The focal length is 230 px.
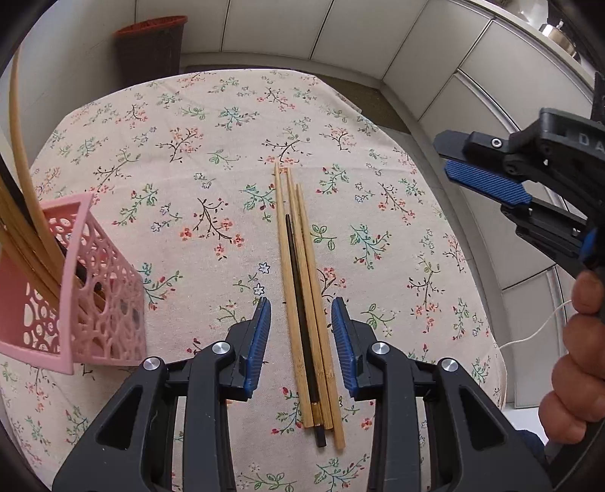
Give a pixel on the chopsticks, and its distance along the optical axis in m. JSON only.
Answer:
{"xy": [303, 302], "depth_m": 0.180}

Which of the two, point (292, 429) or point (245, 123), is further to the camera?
point (245, 123)

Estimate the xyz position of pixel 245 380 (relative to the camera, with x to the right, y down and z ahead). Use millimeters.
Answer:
(-19, 44, 67)

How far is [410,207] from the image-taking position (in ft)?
0.865

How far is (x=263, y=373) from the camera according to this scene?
0.489ft

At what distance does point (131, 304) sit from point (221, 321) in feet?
0.219

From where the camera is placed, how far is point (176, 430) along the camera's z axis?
110 millimetres

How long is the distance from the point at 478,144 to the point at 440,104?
35.02 inches

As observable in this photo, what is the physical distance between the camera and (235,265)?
0.179m

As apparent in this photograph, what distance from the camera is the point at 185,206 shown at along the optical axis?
0.612ft

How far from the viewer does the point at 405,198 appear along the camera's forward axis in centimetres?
26.8

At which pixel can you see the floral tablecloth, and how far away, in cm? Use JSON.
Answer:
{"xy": [211, 158], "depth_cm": 21.6}

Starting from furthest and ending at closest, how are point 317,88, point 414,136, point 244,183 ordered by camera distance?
1. point 414,136
2. point 317,88
3. point 244,183

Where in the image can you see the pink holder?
[94, 287]

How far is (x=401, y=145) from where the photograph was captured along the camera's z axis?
808 mm

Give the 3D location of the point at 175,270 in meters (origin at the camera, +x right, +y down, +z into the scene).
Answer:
(-0.099, 0.018, 0.163)

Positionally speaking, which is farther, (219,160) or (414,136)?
(414,136)

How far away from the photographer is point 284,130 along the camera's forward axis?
261 mm

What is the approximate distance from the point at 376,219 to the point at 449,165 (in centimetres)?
11.9

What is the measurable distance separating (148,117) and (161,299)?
9.10 inches
